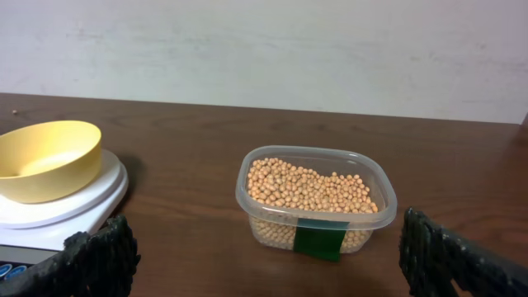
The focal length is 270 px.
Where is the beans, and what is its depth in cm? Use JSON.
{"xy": [307, 185], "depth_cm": 30.5}
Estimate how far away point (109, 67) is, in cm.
59.0
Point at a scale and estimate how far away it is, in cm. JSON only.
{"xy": [78, 202], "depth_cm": 28.9}
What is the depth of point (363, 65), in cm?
56.1
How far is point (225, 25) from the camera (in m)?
0.54
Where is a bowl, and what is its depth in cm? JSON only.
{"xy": [45, 157], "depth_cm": 33.7}
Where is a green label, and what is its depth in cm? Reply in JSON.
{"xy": [320, 242], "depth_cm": 26.4}
